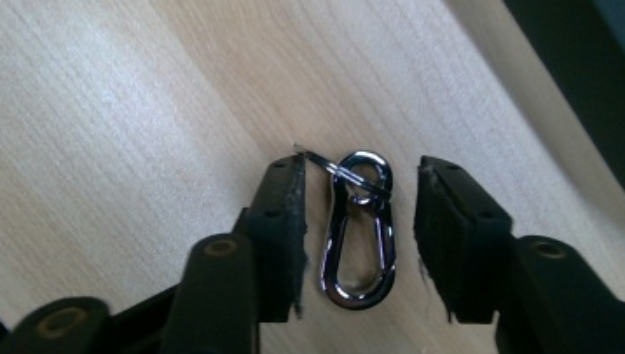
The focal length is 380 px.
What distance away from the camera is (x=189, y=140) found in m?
0.116

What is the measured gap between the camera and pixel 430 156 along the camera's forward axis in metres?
0.119

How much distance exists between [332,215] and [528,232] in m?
0.066

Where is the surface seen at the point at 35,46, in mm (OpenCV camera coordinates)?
(-80, -38, 112)

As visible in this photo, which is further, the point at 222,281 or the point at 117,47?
the point at 117,47

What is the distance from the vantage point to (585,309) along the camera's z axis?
54mm

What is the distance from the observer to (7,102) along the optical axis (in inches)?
4.46

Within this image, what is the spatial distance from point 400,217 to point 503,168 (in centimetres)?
3.8

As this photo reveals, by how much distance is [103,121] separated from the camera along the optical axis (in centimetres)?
11.4

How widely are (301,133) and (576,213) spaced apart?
0.096 metres

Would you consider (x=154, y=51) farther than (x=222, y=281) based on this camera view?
Yes

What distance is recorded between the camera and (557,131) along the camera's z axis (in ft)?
0.396

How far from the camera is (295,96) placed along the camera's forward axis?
11.6 cm

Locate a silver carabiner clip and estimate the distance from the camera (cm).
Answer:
(358,231), 12.0 cm

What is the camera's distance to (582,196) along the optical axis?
122 millimetres

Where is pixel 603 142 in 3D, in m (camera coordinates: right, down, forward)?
(0.090, -0.011, 0.112)
